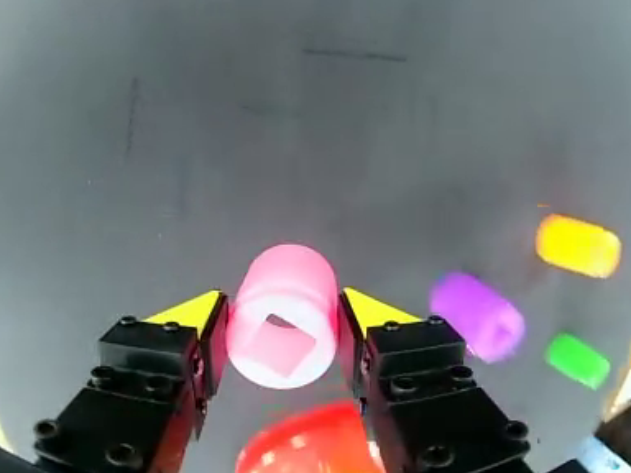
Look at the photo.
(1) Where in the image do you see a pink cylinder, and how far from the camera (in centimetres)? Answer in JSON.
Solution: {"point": [283, 316], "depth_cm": 10.1}
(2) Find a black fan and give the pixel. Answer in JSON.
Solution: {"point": null}
